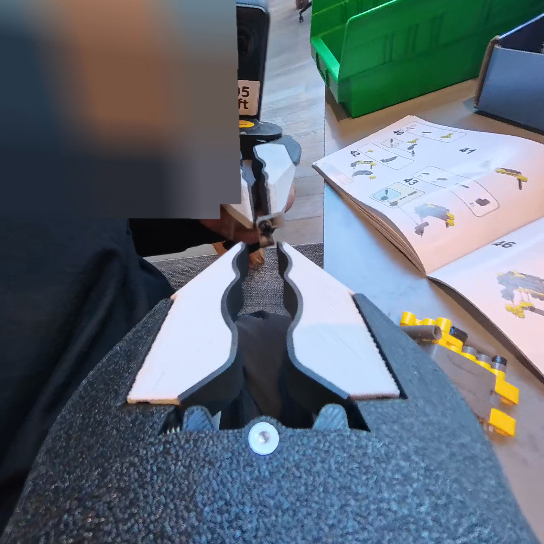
What's the depth of point [197, 322] in this frame?
[A] 41 mm [B] 170 mm [C] 346 mm [D] 84 mm
D
What's the depth of point [1, 472] in this frame?
[A] 273 mm [B] 548 mm [C] 136 mm [D] 68 mm
C
What's the depth of point [479, 350] in this frame?
[A] 97 mm [B] 44 mm [C] 65 mm [D] 144 mm
D
What's the depth of point [419, 108] in this frame?
[A] 315 mm [B] 957 mm [C] 549 mm
A
What's the depth of point [394, 218] in this frame?
[A] 135 mm [B] 200 mm
B
What's the depth of point [539, 469] in this frame?
[A] 123 mm [B] 254 mm
A
Any idea how far point [197, 322] is from point [319, 234]?
[A] 655 mm [B] 1894 mm [C] 3222 mm [D] 1114 mm
D
What is the depth value of point [319, 234]?
[A] 1157 mm [B] 2284 mm
A
